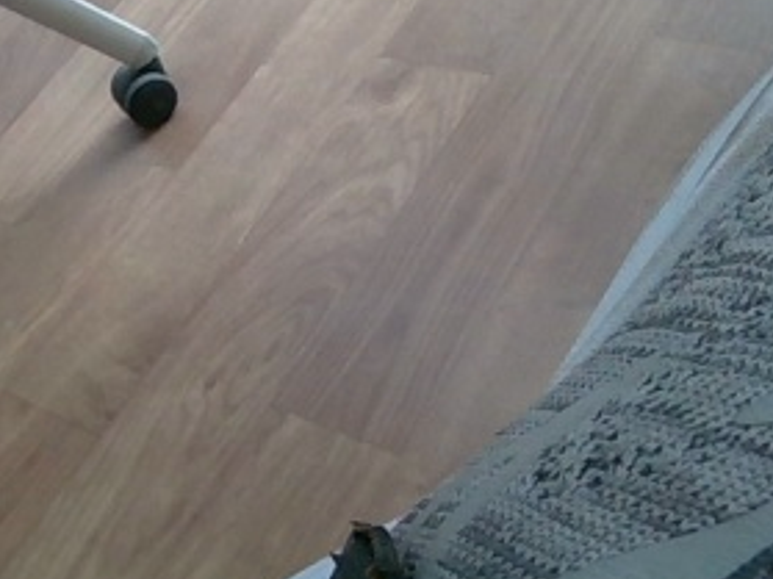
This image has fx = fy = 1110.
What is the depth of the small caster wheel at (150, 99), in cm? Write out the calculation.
Real size ≈ 5.8 cm
Edges: (128, 66), (165, 122)
Size in pixels = sqrt((165 - 128)^2 + (122 - 66)^2) = 67 px
Distance = focal length * real size / size in pixels = 1110 * 5.8 / 67 = 96.1 cm
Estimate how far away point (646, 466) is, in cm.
9.4
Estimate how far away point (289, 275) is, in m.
0.831
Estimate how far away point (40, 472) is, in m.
0.798
